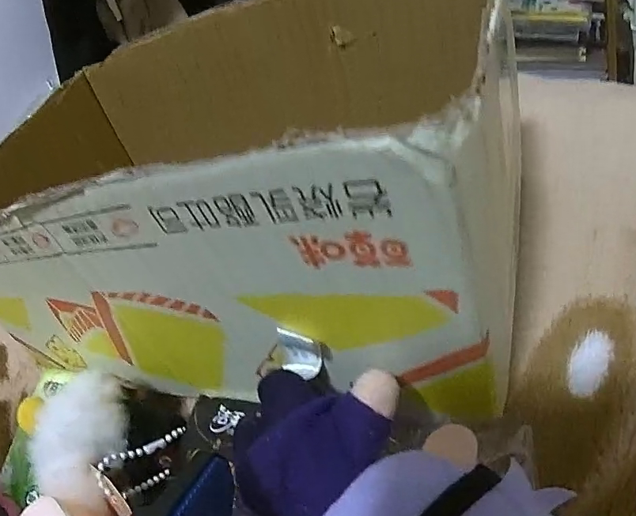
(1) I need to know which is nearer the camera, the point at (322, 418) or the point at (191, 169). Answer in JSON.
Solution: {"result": "point at (191, 169)"}
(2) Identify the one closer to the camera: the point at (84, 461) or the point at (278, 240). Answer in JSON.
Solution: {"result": "point at (278, 240)"}
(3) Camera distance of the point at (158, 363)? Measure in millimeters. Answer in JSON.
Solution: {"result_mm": 182}
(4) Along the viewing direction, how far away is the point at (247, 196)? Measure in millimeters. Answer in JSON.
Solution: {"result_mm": 100}
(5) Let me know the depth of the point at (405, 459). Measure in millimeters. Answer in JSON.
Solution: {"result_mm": 107}
